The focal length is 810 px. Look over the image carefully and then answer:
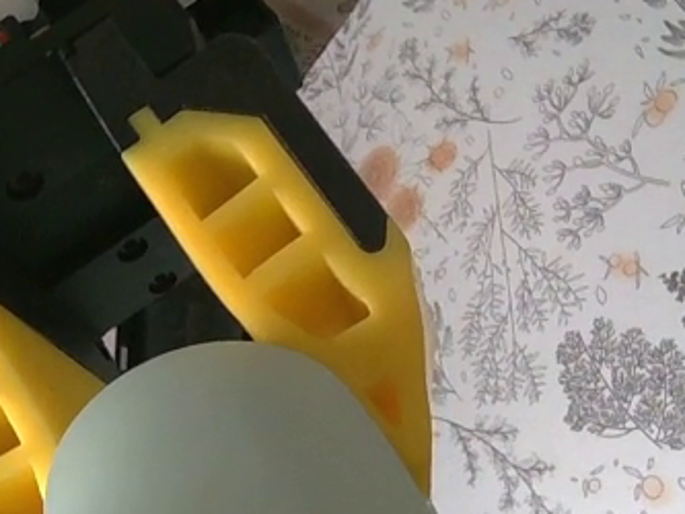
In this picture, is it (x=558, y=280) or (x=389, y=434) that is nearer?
(x=389, y=434)

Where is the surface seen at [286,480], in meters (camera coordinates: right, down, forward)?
(-0.006, 0.024, 0.084)

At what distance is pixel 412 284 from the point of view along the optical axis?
0.354ft

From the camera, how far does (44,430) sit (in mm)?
105

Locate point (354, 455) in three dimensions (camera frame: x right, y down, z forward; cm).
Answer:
(0.1, 2.2, 8.8)

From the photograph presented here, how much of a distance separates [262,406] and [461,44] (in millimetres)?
446

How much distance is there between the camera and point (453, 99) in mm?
494

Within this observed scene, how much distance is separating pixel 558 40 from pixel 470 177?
3.38 inches

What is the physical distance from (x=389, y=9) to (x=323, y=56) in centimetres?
6.9

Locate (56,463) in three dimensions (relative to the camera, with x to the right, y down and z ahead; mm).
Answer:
(-33, 24, 91)

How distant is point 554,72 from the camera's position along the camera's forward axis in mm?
442

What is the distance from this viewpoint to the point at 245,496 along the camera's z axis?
83 millimetres

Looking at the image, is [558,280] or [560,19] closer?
[558,280]

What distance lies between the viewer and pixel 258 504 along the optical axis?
82mm

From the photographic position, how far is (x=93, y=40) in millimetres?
117

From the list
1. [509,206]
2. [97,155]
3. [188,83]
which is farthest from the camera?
[509,206]

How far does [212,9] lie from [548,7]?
1.170 feet

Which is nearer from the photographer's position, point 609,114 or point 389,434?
point 389,434

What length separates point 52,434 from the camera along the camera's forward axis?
105 mm

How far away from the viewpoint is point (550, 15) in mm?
455

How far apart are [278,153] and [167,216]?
0.02 meters

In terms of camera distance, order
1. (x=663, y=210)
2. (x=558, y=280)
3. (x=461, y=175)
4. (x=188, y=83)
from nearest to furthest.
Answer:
(x=188, y=83) < (x=663, y=210) < (x=558, y=280) < (x=461, y=175)
